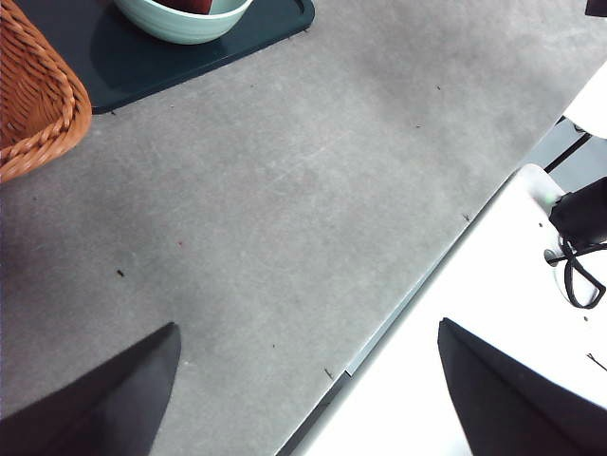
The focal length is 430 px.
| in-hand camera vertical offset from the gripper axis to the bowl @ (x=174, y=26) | Up 9.8 centimeters. |
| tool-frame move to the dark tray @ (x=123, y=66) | Left 14.5 centimeters; up 7.1 centimeters; forward 25.1 centimeters. |
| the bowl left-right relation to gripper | Left. |
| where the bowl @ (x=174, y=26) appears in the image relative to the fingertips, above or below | Above. |
